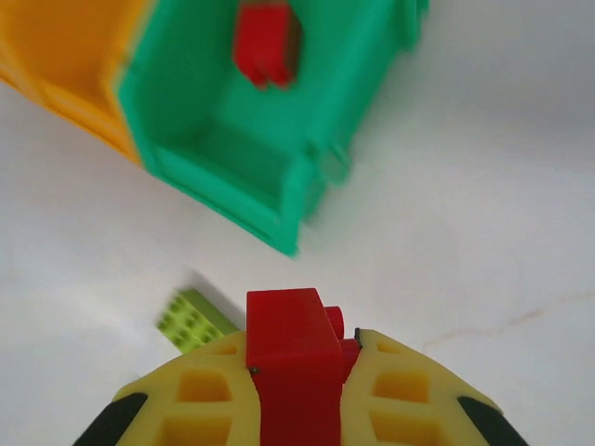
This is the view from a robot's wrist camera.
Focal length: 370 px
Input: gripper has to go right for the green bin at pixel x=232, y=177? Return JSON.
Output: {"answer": false}
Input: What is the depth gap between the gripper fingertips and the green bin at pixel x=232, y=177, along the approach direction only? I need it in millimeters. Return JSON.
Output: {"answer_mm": 143}
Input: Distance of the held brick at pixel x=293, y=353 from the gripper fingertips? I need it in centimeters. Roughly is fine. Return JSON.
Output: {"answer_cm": 2}
